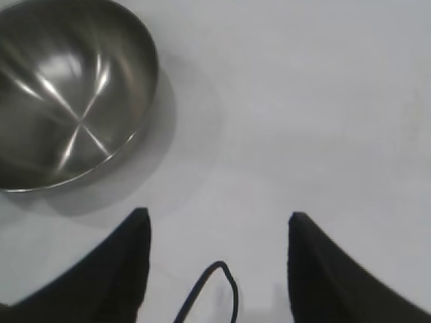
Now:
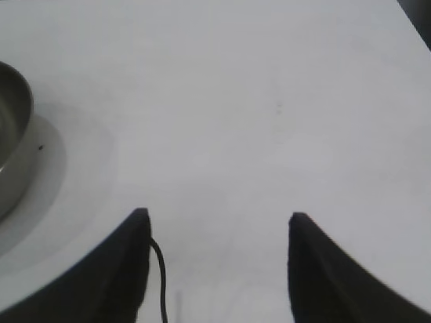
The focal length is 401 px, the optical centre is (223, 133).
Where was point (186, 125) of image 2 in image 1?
[297, 124]
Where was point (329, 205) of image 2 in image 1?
[425, 272]
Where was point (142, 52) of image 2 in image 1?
[271, 15]
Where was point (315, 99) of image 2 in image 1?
out of view
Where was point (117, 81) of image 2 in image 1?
[238, 47]
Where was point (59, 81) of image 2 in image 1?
[181, 30]
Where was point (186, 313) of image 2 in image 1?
out of view
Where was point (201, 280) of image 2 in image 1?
[271, 304]
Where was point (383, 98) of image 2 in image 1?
out of view
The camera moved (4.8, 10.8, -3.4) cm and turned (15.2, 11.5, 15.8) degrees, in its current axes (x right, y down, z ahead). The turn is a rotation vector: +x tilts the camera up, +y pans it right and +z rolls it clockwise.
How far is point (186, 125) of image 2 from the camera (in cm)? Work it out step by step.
Same point in image 1: (297, 124)
Lens distortion: small
Without the rotation = (297, 124) rotated by (-15.2, -11.5, -15.8) degrees = (227, 221)
Parallax in y = 221 - 125 = 96 px
Pixels from centre = 221 - 133 = 88 px
Depth = (focal length * move down - pixels from centre * move ahead) / parallax = (401 * 10.8 - 88 * (-3.4)) / 96 = (4330.8 - (-299.2)) / 96 = 4630 / 96 = 48.2 cm
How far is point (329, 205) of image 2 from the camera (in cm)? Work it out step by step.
Same point in image 1: (425, 272)
Lens distortion: small
Without the rotation = (425, 272) rotated by (-15.2, -11.5, -15.8) degrees = (394, 331)
Parallax in y = 331 - 205 = 126 px
Pixels from centre = 331 - 133 = 198 px
Depth = (focal length * move down - pixels from centre * move ahead) / parallax = (401 * 10.8 - 198 * (-3.4)) / 126 = (4330.8 - (-673.2)) / 126 = 5004 / 126 = 39.7 cm
